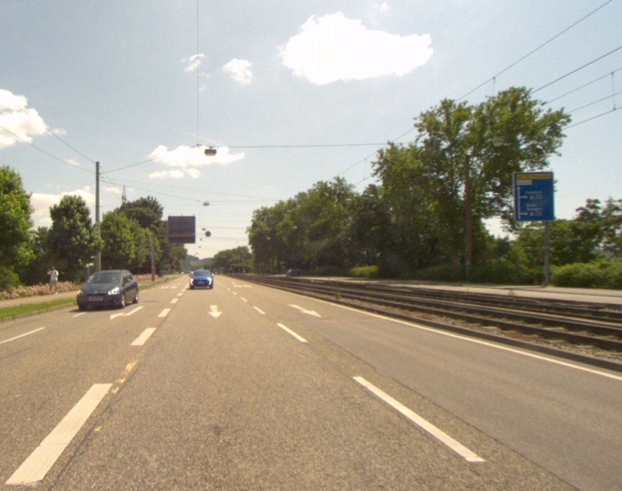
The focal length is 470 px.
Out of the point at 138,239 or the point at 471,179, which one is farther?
the point at 138,239

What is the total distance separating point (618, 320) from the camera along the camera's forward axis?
15485 mm

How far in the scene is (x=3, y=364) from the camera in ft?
24.0

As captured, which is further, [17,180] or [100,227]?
[100,227]

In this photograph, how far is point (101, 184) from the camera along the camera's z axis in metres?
40.8

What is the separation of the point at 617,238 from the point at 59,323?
45956mm

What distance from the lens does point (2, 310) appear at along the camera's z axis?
50.8 feet

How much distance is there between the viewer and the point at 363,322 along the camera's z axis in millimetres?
14212

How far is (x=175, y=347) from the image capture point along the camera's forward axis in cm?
950

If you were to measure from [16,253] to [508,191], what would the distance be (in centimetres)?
4166

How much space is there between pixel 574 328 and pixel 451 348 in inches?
162

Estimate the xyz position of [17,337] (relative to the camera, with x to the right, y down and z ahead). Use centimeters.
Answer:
(-753, 234, 1059)

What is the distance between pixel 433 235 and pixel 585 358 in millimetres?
48306

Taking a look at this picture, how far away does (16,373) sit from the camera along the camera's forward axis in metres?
6.64

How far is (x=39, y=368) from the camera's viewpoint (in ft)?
23.2

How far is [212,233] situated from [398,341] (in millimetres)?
50086

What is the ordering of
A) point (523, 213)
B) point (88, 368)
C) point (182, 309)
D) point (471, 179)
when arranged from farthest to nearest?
point (471, 179) → point (523, 213) → point (182, 309) → point (88, 368)

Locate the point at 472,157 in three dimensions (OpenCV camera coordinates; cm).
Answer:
(1328, -769, 4760)

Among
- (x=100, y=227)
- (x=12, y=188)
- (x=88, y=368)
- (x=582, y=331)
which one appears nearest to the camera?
(x=88, y=368)

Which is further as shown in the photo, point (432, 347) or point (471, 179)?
point (471, 179)

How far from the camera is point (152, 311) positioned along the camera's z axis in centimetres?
1681

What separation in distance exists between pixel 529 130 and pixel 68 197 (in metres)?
38.5

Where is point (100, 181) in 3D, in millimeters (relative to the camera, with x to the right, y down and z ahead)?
(-19657, -6068, 40795)
